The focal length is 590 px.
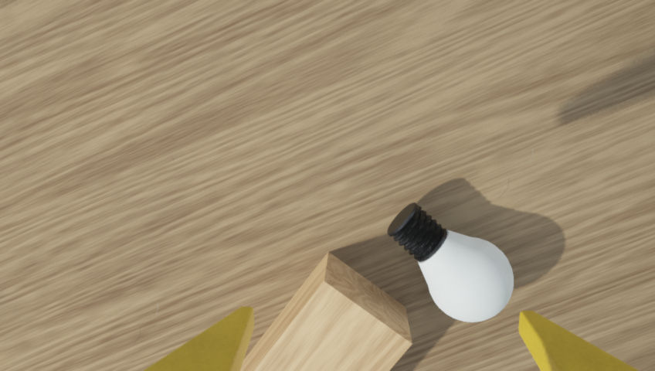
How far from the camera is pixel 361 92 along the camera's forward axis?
23.3cm

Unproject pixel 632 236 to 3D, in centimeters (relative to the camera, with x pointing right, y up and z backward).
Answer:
(12.5, -2.1, -24.1)

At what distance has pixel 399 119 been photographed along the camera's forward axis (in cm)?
23.5

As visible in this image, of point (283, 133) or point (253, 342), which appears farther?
point (253, 342)

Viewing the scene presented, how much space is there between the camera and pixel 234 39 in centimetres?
23.1

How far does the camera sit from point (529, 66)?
228 millimetres

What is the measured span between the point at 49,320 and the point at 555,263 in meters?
0.22

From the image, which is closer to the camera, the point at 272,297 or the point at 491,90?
the point at 491,90

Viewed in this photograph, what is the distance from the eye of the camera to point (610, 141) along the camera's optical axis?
23.3 cm

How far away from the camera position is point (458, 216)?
0.796 ft

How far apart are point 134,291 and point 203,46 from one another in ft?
0.36

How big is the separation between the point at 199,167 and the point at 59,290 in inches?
3.37

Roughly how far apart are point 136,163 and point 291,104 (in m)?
0.07

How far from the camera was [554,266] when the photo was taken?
0.24 m

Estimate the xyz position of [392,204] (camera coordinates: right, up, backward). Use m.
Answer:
(0.027, -0.008, -0.243)

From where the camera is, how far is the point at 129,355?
26.4 centimetres
